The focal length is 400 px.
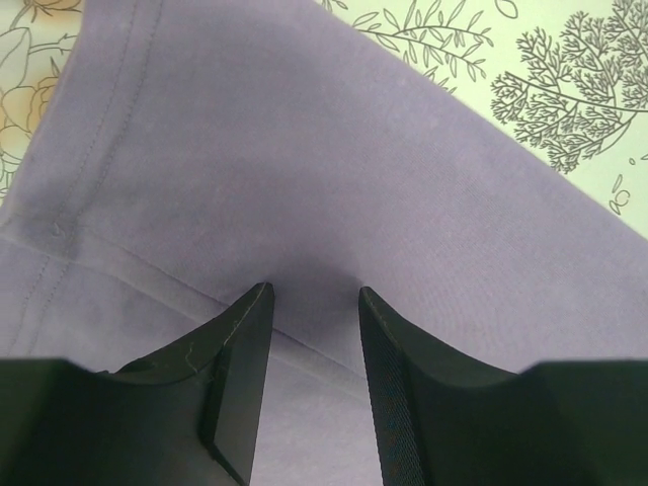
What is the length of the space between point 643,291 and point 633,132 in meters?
0.068

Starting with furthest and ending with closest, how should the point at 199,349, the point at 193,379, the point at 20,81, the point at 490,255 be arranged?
the point at 490,255 → the point at 20,81 → the point at 199,349 → the point at 193,379

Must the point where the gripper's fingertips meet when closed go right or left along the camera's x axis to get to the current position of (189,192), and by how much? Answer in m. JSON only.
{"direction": "left", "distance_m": 0.043}

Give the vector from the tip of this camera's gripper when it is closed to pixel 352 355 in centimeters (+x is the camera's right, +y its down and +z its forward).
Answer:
(1.7, 2.7, 1.5)

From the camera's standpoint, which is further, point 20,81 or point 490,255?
point 490,255

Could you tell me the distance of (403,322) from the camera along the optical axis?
0.104m

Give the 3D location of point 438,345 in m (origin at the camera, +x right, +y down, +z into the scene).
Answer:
(0.028, 0.022, 0.089)

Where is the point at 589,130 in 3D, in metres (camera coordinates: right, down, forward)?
(0.100, -0.043, 0.143)

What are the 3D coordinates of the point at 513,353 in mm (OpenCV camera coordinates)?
(85, 46, 170)

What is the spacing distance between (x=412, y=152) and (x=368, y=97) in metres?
0.025

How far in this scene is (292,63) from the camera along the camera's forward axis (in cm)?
12.9

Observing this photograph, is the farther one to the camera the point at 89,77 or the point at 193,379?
the point at 89,77

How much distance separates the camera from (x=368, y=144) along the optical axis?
13.9cm

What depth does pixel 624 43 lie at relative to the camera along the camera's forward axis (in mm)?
135

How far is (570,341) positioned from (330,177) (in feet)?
0.416

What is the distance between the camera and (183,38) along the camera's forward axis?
0.125 m

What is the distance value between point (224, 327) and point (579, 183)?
0.140 metres

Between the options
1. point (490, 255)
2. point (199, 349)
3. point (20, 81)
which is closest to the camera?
point (199, 349)

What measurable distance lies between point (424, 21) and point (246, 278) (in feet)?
0.355

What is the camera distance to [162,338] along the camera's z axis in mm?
156

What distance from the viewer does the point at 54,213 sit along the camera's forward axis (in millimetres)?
139

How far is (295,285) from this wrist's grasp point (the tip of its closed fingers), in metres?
0.008

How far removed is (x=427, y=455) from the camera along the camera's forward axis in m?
0.062

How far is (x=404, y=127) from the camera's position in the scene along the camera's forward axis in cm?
13.8

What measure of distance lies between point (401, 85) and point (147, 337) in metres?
0.133

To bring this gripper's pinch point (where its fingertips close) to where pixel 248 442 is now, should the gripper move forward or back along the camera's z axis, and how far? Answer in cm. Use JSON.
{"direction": "back", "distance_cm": 4.5}

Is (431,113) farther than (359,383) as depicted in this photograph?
No
